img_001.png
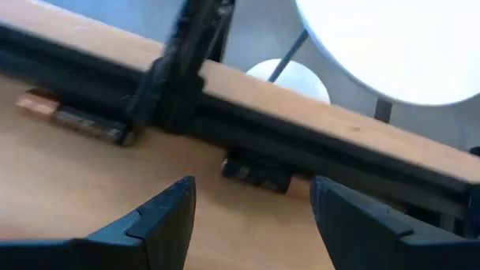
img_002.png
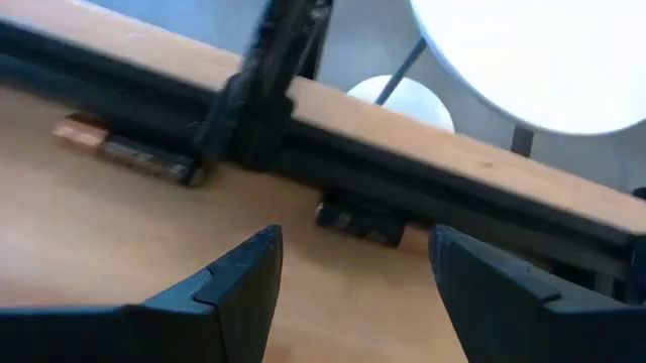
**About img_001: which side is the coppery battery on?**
left

